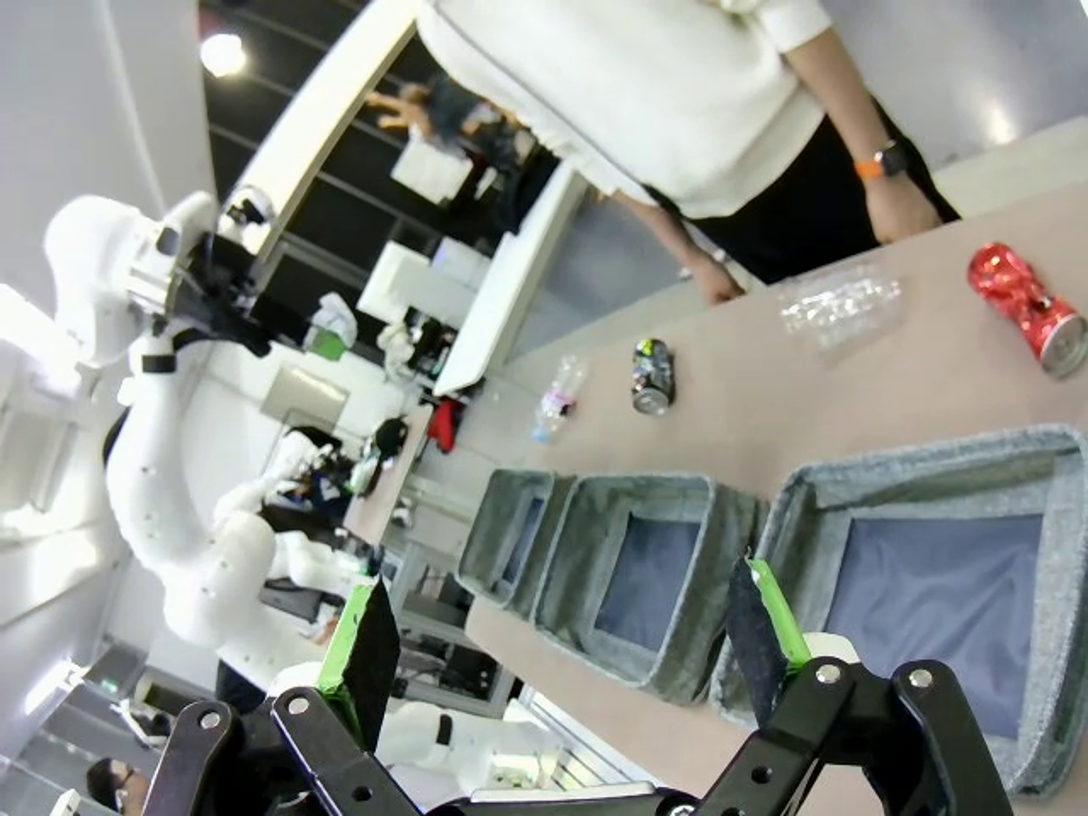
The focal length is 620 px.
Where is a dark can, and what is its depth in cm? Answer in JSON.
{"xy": [651, 378], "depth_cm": 86.3}
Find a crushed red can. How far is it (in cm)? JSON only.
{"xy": [1051, 327], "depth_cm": 32.6}
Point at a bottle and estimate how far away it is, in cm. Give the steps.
Location: (561, 398)
Edge pixels: (538, 441), (579, 360)
Apparent size = sqrt((579 - 538)^2 + (441 - 360)^2) = 91 px
True size: about 17.1 cm
Depth = focal length * true size / apparent size = 620 * 17.1 / 91 = 116.5 cm
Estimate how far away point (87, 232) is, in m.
0.475
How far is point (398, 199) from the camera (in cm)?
550.6
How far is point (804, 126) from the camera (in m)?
0.663
